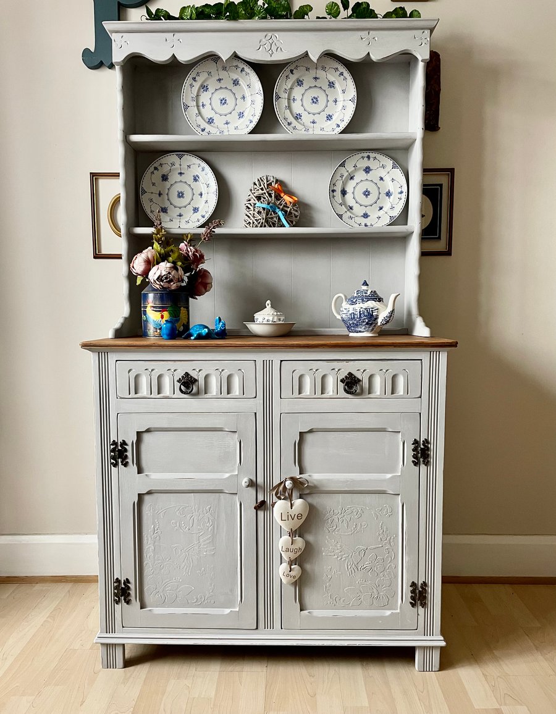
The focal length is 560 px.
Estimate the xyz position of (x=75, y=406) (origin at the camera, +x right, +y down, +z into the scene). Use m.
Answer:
(-0.85, 0.21, 2.35)

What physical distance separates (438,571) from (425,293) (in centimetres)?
107

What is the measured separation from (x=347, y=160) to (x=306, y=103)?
26cm

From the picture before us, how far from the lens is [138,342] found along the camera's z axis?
1700 millimetres

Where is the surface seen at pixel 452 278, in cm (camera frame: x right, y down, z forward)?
(70, -32, 225)

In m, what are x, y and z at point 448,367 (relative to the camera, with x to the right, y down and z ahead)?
(0.71, 0.05, 2.33)

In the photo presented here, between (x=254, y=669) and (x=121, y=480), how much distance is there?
28.9 inches

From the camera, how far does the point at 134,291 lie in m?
2.11

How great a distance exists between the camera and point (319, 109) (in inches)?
80.9

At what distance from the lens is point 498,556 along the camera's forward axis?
91.9 inches

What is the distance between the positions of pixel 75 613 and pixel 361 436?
1.33 meters

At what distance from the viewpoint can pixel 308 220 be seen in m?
2.16

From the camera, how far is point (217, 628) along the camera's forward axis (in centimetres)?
176

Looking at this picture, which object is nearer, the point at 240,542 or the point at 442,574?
the point at 240,542

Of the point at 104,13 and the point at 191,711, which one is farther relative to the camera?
the point at 104,13

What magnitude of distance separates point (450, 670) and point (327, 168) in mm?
1794

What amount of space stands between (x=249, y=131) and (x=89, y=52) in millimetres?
742

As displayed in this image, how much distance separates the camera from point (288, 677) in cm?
174

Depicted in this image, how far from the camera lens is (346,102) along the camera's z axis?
6.70ft

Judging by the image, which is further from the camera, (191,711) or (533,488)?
(533,488)

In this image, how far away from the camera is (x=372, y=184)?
210 centimetres
